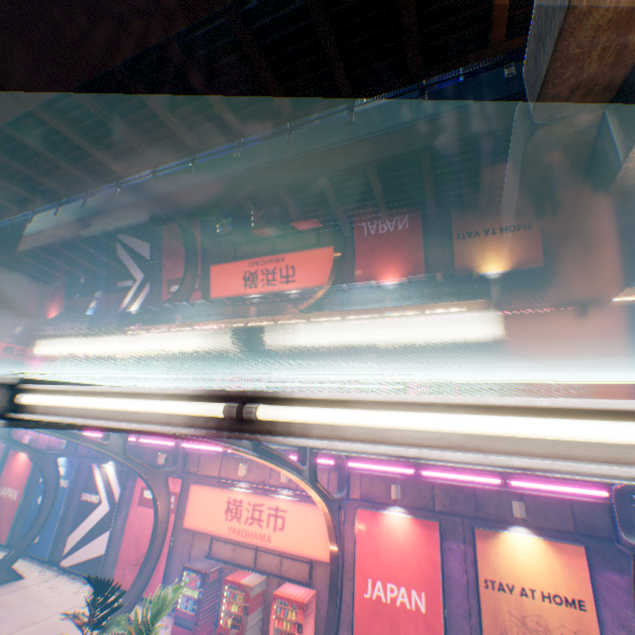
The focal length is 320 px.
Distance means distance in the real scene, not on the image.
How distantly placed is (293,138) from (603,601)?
17.0 meters

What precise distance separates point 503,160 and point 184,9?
9.70 meters

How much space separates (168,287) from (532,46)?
1750 cm

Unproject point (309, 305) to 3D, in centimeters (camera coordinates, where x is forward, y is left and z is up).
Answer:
(2014, 53, 79)

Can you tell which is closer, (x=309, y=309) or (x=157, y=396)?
(x=157, y=396)

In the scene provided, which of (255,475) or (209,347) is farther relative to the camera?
(209,347)

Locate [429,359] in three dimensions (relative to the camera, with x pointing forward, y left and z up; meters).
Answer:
(31.62, -11.12, -4.20)

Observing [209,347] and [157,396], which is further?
[209,347]

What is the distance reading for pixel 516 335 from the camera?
18031 millimetres

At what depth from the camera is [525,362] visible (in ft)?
60.1

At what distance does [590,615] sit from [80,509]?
19733 mm

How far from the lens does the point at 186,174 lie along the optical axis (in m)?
14.5

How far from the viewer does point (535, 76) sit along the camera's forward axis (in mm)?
6582

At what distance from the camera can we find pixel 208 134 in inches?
409

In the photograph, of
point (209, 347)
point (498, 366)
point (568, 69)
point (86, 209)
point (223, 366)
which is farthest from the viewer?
point (209, 347)

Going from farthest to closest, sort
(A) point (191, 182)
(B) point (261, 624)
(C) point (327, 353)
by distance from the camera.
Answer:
(C) point (327, 353) → (A) point (191, 182) → (B) point (261, 624)

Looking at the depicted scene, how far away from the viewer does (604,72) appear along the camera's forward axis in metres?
6.05

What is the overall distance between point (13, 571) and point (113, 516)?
412 cm

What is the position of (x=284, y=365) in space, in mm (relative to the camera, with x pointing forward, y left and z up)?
(38906, 4073, -5897)

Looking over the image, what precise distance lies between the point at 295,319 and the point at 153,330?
43.2 ft

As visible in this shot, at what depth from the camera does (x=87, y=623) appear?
6.66 meters

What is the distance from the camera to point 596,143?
24.2ft

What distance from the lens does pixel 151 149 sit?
10.9 metres
